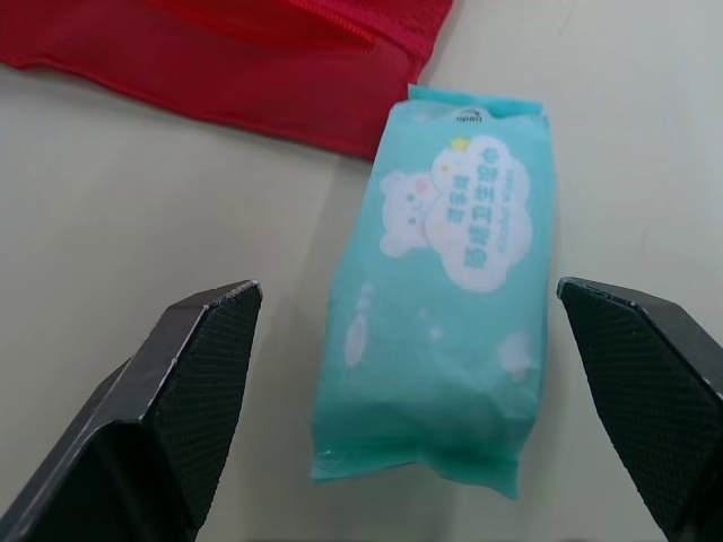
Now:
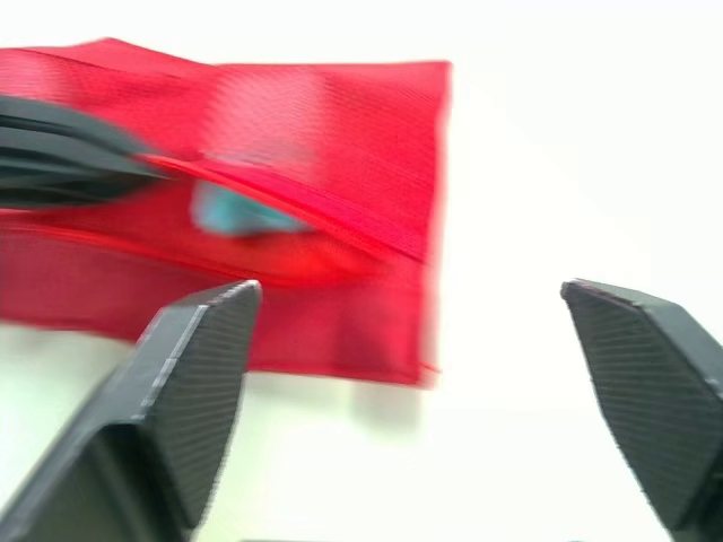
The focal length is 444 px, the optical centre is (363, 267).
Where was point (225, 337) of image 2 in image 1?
on the gripper
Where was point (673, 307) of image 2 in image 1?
on the gripper
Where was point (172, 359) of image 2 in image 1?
on the gripper
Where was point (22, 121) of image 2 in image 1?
out of view
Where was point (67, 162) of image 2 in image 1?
out of view
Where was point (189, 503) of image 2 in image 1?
on the gripper
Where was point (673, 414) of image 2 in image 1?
on the gripper
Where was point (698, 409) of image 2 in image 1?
on the gripper
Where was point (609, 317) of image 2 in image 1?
on the gripper
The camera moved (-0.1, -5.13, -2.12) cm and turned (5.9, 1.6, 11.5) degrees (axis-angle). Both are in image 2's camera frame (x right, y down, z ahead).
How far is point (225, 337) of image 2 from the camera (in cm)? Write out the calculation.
In image 1: it moves with the camera, so can't triangulate
Depth by eye ≈ 7.9 cm
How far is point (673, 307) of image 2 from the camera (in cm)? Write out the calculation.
In image 1: it moves with the camera, so can't triangulate
Depth by eye ≈ 7.5 cm
